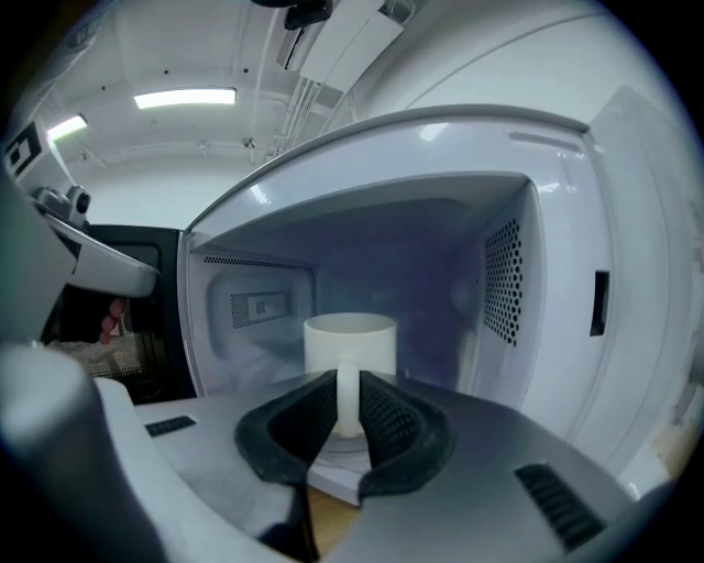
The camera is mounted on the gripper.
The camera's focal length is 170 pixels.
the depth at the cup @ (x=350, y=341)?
Looking through the camera, the cup @ (x=350, y=341) is about 111 millimetres away.
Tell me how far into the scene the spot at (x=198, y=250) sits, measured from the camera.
The distance between the lens and the spot at (x=198, y=250) is 142 millimetres.
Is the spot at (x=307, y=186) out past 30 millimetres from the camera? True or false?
True
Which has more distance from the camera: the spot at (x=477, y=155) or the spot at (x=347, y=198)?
Given the spot at (x=347, y=198) and the spot at (x=477, y=155), the farther one from the lens is the spot at (x=347, y=198).
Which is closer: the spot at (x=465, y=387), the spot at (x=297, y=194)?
Comparing how far the spot at (x=465, y=387) and the spot at (x=297, y=194) are from the camera, the nearer is the spot at (x=297, y=194).
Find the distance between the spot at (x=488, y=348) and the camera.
The spot at (x=488, y=348) lies at roughly 78 millimetres from the camera.
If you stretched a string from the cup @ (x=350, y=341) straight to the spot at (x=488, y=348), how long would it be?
The vector from the cup @ (x=350, y=341) to the spot at (x=488, y=348) has a length of 88 millimetres.
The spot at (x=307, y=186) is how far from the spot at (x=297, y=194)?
The distance separating the spot at (x=297, y=194) and the spot at (x=307, y=186) is roughly 6 millimetres.
